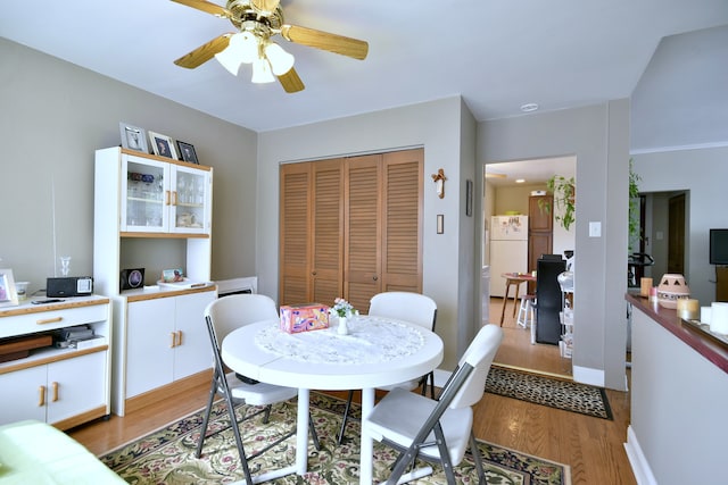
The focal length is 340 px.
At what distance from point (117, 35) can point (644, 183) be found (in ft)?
21.4

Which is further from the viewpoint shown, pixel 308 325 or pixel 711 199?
pixel 711 199

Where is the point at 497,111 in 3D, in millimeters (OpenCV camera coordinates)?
(1263, -1236, 3258)

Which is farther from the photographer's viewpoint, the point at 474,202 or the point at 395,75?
the point at 474,202

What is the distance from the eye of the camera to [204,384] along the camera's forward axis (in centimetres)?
293

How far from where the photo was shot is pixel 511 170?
6.03 m

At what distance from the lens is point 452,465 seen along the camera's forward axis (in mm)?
1289

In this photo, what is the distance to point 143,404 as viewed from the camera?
2496mm

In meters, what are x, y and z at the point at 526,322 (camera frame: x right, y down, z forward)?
(2.45, 1.20, 5.21)

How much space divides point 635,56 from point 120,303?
3.85m

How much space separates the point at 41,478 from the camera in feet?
3.36

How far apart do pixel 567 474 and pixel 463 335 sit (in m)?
1.34

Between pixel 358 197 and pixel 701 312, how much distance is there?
2558 millimetres

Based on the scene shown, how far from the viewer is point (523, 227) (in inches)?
284

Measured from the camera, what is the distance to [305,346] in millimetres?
1621

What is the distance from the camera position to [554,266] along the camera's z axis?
4.24 m

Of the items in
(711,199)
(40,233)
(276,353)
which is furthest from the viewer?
(711,199)

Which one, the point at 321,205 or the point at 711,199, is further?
the point at 711,199

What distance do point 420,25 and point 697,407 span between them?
2139 mm

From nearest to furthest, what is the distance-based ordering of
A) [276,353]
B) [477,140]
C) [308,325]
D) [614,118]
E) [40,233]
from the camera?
[276,353]
[308,325]
[40,233]
[614,118]
[477,140]

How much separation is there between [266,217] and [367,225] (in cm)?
131

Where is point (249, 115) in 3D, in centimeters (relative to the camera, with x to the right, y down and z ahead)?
(-114, -128, 345)

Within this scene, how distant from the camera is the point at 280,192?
12.7 feet
